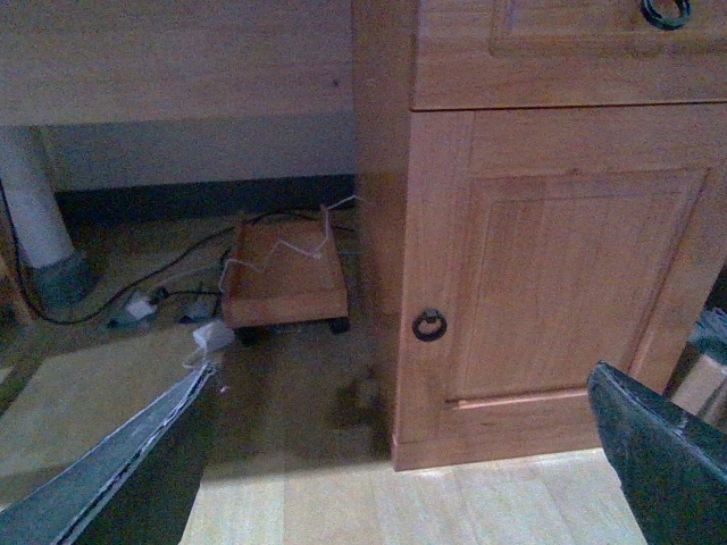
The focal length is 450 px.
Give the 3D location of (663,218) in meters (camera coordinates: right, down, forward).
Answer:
(0.321, -0.063, 0.479)

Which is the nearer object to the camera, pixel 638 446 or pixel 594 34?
pixel 638 446

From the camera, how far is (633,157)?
1.430 feet

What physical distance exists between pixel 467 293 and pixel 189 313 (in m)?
0.86

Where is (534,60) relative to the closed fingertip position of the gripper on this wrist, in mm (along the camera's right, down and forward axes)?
(138, -209, 284)

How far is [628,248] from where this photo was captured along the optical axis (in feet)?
1.62

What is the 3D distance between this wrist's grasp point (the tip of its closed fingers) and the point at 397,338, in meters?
0.44

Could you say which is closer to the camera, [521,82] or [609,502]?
[521,82]

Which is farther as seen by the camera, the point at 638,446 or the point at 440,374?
the point at 440,374

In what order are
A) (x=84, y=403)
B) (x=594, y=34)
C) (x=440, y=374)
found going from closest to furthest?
(x=594, y=34) < (x=440, y=374) < (x=84, y=403)

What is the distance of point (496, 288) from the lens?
0.50m

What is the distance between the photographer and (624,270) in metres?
0.51

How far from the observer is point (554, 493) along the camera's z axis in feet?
2.18

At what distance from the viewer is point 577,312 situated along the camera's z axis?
1.746 feet

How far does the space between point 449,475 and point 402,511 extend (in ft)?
0.32

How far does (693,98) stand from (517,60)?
18.3 centimetres

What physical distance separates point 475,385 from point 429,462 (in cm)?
15.3

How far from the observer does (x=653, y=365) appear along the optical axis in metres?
0.60

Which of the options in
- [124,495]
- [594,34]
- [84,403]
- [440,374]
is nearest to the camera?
[124,495]

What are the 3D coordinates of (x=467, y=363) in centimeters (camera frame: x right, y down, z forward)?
(12.7, 10.6, 55.4)

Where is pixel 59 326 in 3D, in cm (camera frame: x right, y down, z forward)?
(-75.7, 12.1, 111.5)

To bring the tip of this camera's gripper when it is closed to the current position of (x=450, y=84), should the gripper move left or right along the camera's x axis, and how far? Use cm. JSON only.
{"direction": "right", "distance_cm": 6.7}

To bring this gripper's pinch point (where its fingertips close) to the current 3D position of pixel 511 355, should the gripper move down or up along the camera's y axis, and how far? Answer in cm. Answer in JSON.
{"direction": "down", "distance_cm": 7.4}

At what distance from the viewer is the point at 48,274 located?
1143mm

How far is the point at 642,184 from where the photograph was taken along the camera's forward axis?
17.92 inches

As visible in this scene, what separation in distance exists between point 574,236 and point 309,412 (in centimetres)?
54.5

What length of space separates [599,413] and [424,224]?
1.186 ft
